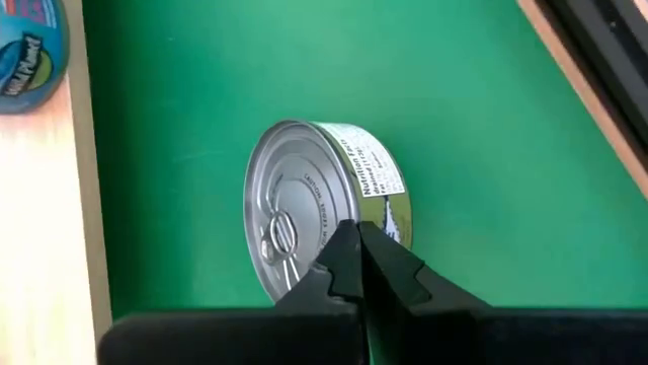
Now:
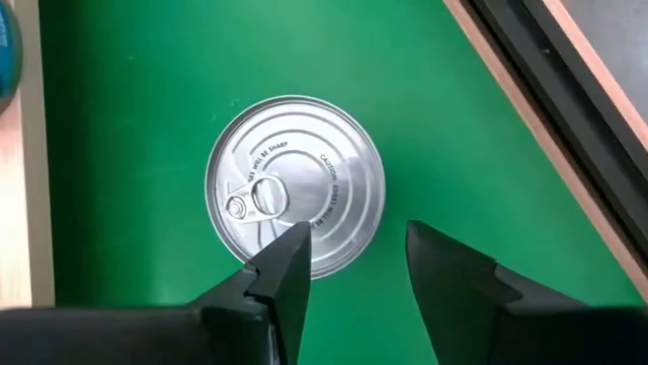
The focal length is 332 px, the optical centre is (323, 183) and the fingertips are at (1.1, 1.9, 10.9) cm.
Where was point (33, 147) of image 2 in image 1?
[83, 132]
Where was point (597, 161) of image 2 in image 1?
out of view
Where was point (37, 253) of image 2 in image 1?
[92, 244]
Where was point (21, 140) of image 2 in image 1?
[71, 124]
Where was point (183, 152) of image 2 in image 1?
[223, 135]
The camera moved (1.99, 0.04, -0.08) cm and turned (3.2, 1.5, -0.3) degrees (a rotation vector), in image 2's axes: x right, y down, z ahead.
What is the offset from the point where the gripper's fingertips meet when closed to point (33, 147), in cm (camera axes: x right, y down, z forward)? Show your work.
Match in image 1: (83, 132)
Lens distortion: small
Corrected for the turn = (83, 132) rotated by (-3.2, -1.5, 0.3) degrees = (72, 149)
Disparity in x = 72 - 33 = 39 px
Pixels from centre = 72 - 323 = -251 px
Depth = (focal length × move right - pixels from centre × move ahead) / disparity = (332 × 1.99 - (-251) × (-0.08)) / 39 = (660.68 - 20.08) / 39 = 640.6 / 39 = 16.4 cm
Right of the camera ≈ -14.5 cm
Down from the camera ≈ -1.8 cm
Offset = (right, down, depth) - fingertips = (-14.5, -1.8, 16.4) - (1.1, 1.9, 10.9) = (-15.6, -3.7, 5.5) cm
Between the fingers? no
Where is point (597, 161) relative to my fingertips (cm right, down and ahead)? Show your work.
Match in image 1: out of view, so can't triangulate
Estimated depth ≈ 14.9 cm
Right of the camera ≈ 12.5 cm
Down from the camera ≈ -1.0 cm
Offset = (right, down, depth) - fingertips = (12.5, -1.0, 14.9) - (1.1, 1.9, 10.9) = (11.4, -2.9, 4.0) cm
Between the fingers? no
